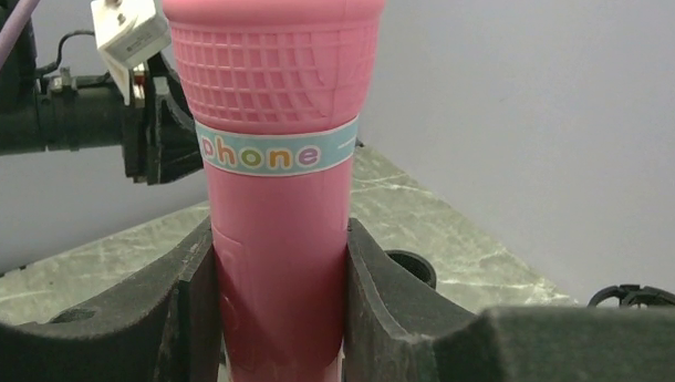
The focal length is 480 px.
The picture puts the surface at [293, 40] at a depth of eight centimetres.
Between the surface at [19, 214] and the surface at [361, 189], the one more in the foreground is the surface at [19, 214].
Measured from the camera, the surface at [279, 148] is nine centimetres away.
Of the two, the surface at [85, 323] and the surface at [4, 277], the one nearest the camera is the surface at [85, 323].
The distance between the lens and the surface at [85, 33] is fifty-six centimetres.
